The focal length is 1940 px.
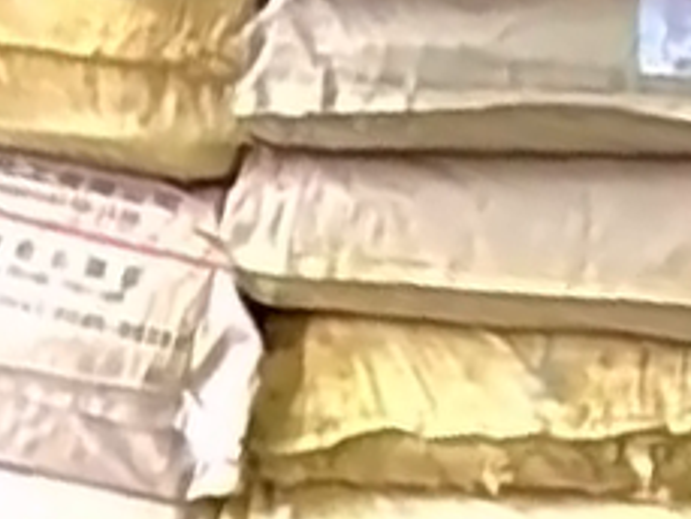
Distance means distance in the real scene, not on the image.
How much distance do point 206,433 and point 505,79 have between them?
0.342 metres

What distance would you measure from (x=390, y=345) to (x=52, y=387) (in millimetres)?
244

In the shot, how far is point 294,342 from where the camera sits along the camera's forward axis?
1.428 m

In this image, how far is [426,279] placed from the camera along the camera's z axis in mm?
1375

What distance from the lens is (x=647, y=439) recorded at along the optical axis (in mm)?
1385

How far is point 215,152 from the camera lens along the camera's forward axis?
4.523 feet

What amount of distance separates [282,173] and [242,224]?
0.046 meters

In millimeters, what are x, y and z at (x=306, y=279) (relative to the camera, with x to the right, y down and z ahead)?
(-28, 14, 1394)

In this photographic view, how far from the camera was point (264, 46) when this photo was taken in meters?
1.311

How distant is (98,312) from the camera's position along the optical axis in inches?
55.11

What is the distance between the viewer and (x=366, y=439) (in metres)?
1.407

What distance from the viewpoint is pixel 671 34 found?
1298 millimetres

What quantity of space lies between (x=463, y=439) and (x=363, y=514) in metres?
0.095

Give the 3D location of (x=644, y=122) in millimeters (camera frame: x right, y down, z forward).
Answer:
(204, -94, 1315)

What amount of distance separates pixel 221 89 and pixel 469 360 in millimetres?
267

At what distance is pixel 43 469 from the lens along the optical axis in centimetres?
144.7

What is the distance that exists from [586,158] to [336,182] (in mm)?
177

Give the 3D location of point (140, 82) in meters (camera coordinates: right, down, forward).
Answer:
(-0.137, -0.118, 1.308)
